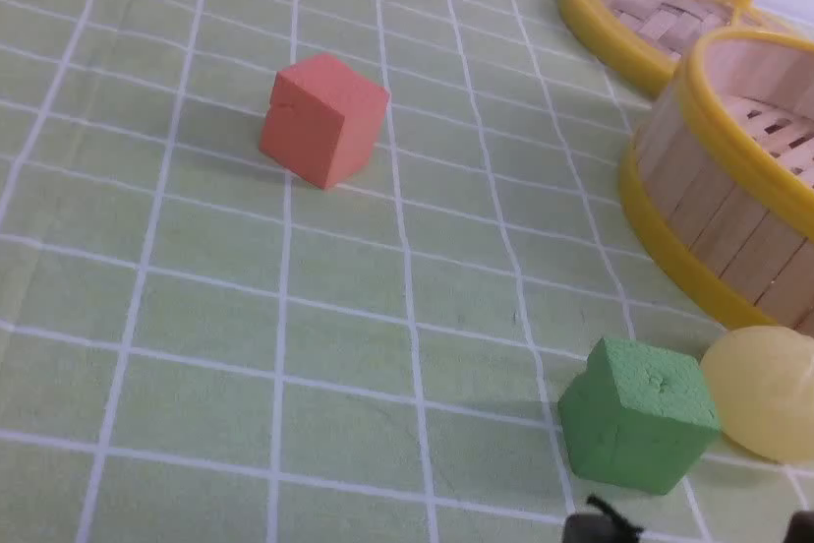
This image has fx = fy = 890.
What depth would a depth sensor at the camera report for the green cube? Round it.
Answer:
0.27 meters
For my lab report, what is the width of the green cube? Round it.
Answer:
0.05 meters
